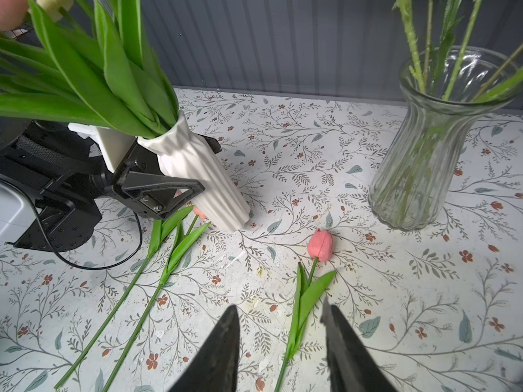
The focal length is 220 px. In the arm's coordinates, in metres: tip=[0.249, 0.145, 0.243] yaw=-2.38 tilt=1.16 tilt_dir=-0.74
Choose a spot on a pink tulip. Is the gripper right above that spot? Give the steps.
Pink tulip: at (321, 242)
Spot straight below the gripper: (314, 363)
Offset right in the image ≈ 0.022 m
Offset up in the image ≈ 0.130 m
Image right, in the arm's axes = (cos(yaw), sin(yaw)) = (cos(-2.38), sin(-2.38)) = (-0.724, -0.690)
Image up, in the arm's axes = (-sin(yaw), cos(yaw)) = (0.690, -0.724)
Move = offset right × image right + offset up × image up = 0.022 × (-0.724, -0.690) + 0.130 × (0.690, -0.724) = (0.074, -0.109) m
Goal = tip + move = (0.249, 0.145) + (0.074, -0.109) = (0.323, 0.036) m
Distance to move = √(0.074² + (-0.109)²) = 0.132 m
Lined up (within 0.02 m)? 0.132 ≥ 0.02, so no
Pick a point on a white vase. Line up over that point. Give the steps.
White vase: at (186, 157)
Spot straight below the gripper: (314, 363)
Offset right in the image ≈ -0.116 m
Offset up in the image ≈ 0.158 m
Image right, in the arm's axes = (cos(yaw), sin(yaw)) = (cos(-2.38), sin(-2.38)) = (-0.724, -0.690)
Image up, in the arm's axes = (-sin(yaw), cos(yaw)) = (0.690, -0.724)
Move = offset right × image right + offset up × image up = -0.116 × (-0.724, -0.690) + 0.158 × (0.690, -0.724) = (0.193, -0.034) m
Goal = tip + move = (0.249, 0.145) + (0.193, -0.034) = (0.442, 0.111) m
Distance to move = √(0.193² + (-0.034)²) = 0.196 m
Lined up already (within 0.02 m)? 0.196 ≥ 0.02, so no
